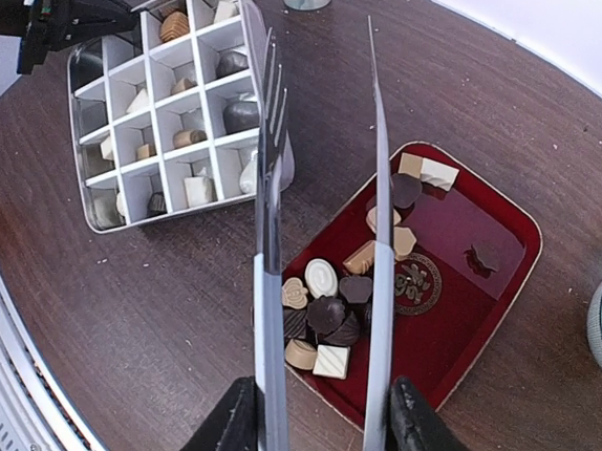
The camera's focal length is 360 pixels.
The forward distance from the fingertips along the gripper's axis to the chocolate at [326, 313] is 15 cm.
With respect to the gripper tips, the lateral displacement of the white compartmented plastic box at [112, 68] is 18 cm left.
Measured from the fingertips, the dark red tray at [438, 342] is 21 cm away.
The forward offset of the white compartmented plastic box at [112, 68] from the gripper's fingertips along the approach axis is 22 cm.
For pointing at the white compartmented plastic box at [112, 68], the required shift in the wrist image is up.
